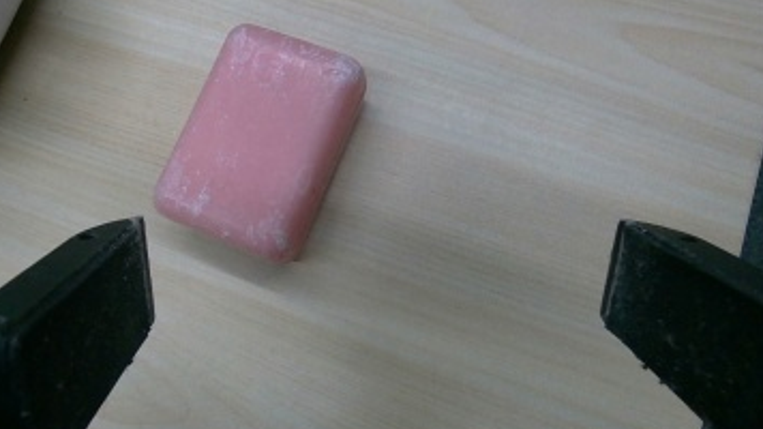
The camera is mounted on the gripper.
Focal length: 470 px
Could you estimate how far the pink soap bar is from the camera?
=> The camera is separated from the pink soap bar by 6.1 inches.
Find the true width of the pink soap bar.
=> The estimated width of the pink soap bar is 2.1 inches.
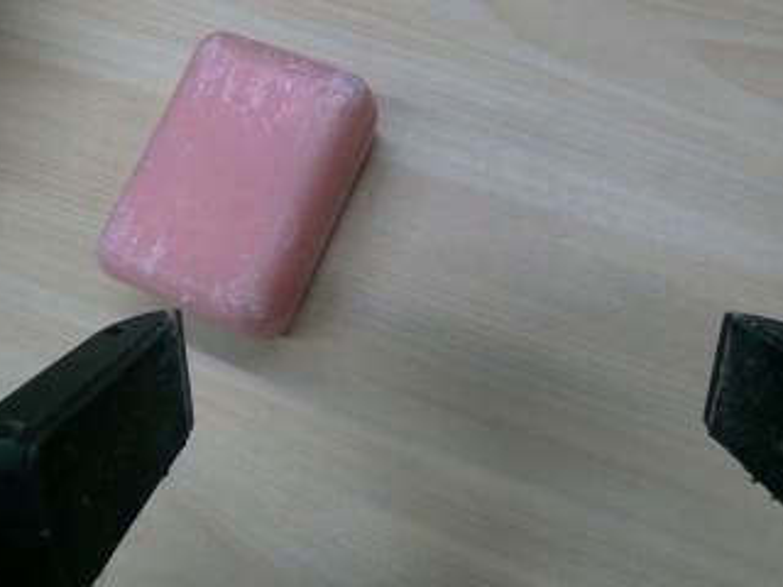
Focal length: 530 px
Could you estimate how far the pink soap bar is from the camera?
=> The camera is separated from the pink soap bar by 5.4 inches.
